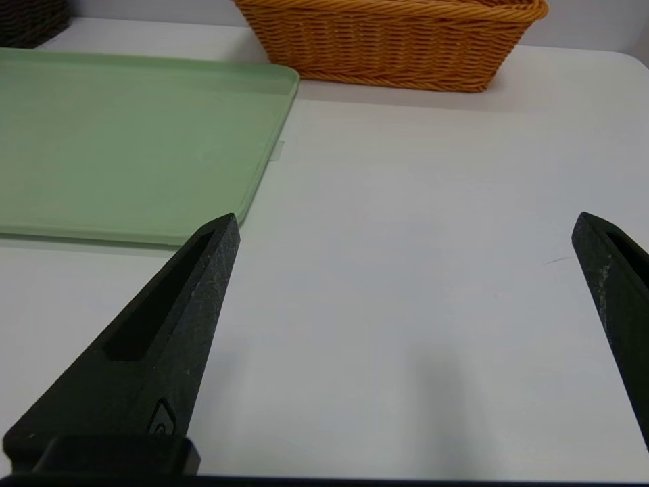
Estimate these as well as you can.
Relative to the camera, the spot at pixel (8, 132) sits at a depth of 38cm.
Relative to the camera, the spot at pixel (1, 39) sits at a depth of 49cm.
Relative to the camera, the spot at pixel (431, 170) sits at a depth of 33cm.
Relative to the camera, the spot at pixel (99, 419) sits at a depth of 6cm.
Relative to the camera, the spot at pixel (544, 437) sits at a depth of 18cm.
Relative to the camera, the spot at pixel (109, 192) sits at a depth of 31cm.
